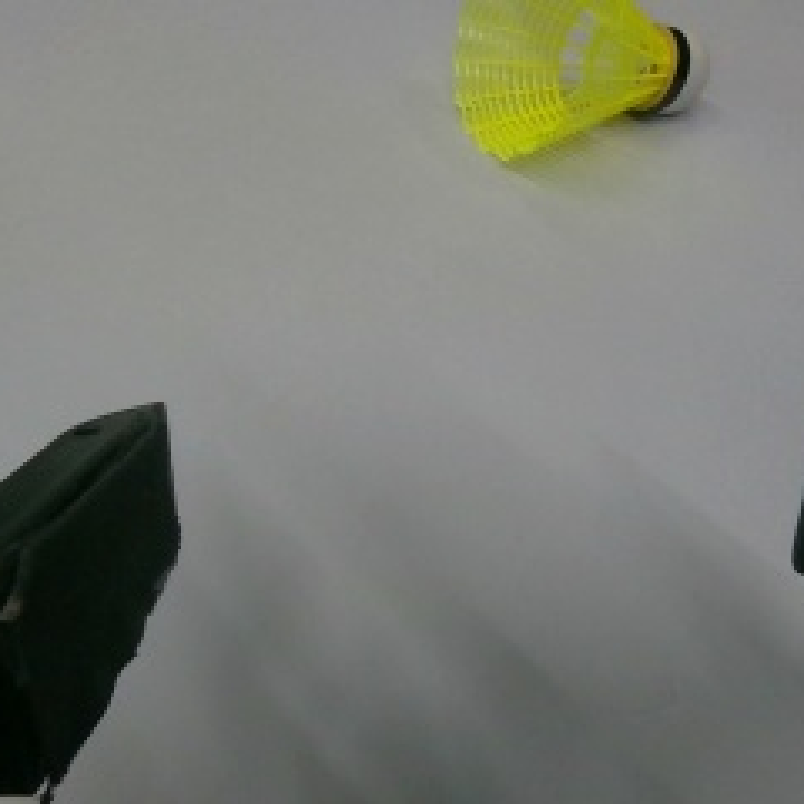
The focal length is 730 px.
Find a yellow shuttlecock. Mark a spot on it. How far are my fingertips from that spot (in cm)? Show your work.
Where the fingertips would meet: at (468, 444), depth ≈ 11.2 cm
Yellow shuttlecock: at (567, 61), depth ≈ 22.7 cm
Forward = object depth - fingertip depth = 22.7 - 11.2 = 11.5 cm
Right of the fingertips ≈ 4.0 cm
Down from the fingertips ≈ -11.3 cm
Straight-line distance = √(forward² + right² + down²) = √(11.5² + 4.0² + (-11.3)²) = 16.6 cm
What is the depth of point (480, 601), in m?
0.141
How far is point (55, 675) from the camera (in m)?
0.066
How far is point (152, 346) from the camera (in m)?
0.175
